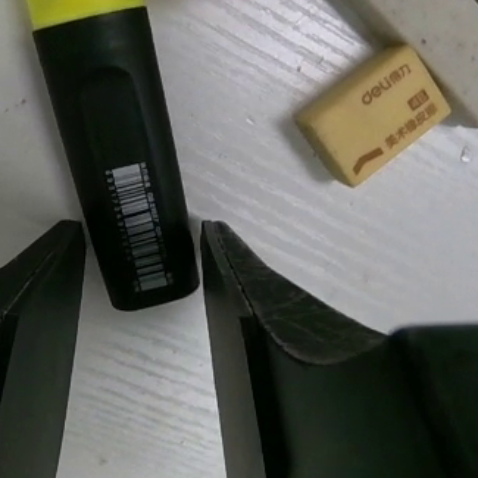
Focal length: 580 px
- real length of the yellow eraser near (389, 102)? Answer in a sentence.
- Measured end to end, the yellow eraser near (389, 102) is approximately 1.3 inches.
- How far should the jaws open to grab the yellow eraser near (389, 102)? Answer in a sentence.
- To grasp the yellow eraser near (389, 102), the gripper must open about 0.9 inches.
- Tell me the distance from the viewpoint to the yellow eraser near (389, 102). Answer in a sentence.
- Seen from the camera, the yellow eraser near (389, 102) lies at a depth of 5.6 inches.
